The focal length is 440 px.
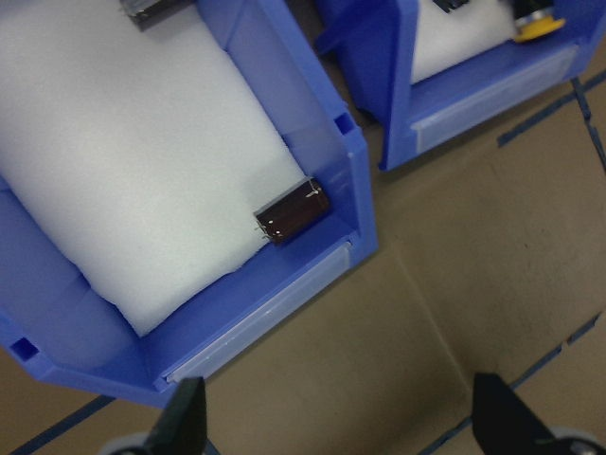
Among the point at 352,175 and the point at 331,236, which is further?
the point at 331,236

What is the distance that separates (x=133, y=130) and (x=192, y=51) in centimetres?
7.0

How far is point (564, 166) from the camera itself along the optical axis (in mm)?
439

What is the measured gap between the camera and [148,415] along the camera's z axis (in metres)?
0.365

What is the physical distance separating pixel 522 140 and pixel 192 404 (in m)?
0.402

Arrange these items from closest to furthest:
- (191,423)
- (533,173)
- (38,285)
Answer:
1. (191,423)
2. (38,285)
3. (533,173)

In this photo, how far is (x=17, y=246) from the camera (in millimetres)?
260

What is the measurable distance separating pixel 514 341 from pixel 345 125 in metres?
0.340

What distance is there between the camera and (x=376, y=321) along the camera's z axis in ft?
1.340

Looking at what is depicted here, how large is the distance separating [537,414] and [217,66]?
1.568 ft

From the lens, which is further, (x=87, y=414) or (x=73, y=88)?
(x=87, y=414)

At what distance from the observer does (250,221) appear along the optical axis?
0.340 m

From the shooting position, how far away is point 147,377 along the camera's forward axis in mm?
289

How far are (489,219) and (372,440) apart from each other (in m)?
0.242

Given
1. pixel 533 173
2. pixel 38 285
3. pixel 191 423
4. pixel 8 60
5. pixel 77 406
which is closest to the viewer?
pixel 191 423

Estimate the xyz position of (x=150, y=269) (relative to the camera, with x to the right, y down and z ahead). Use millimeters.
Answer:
(-116, 32, 324)

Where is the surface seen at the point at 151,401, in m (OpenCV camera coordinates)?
(-0.102, 0.114, 0.286)

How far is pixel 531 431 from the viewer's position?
0.358 feet

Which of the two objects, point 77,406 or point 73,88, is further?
point 77,406

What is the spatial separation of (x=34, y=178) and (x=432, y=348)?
36.7 cm

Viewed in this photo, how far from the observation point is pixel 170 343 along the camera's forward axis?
1.023 feet

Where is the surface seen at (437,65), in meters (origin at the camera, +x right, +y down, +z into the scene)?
(0.111, -0.136, 0.370)

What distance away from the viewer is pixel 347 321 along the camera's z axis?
40.0 centimetres
